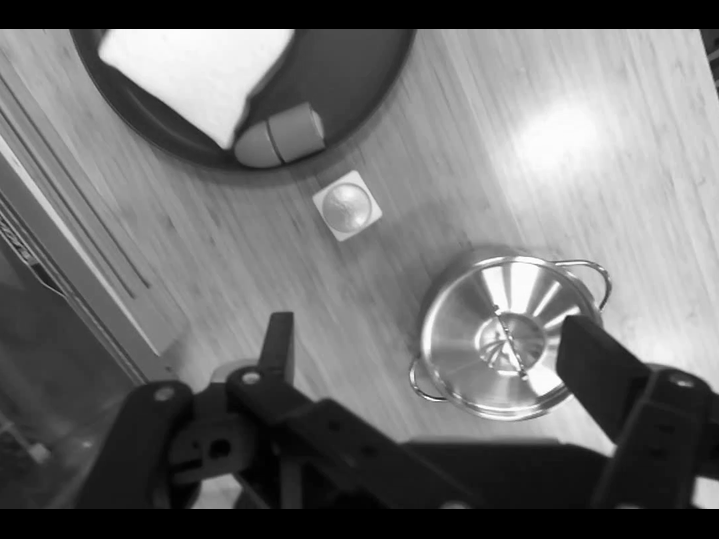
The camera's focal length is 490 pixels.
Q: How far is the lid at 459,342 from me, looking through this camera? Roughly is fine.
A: ~338 millimeters
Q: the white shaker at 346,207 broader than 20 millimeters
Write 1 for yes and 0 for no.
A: 1
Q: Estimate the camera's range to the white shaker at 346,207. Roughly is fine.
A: ~314 millimeters
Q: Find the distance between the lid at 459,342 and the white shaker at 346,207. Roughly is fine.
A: ~122 millimeters
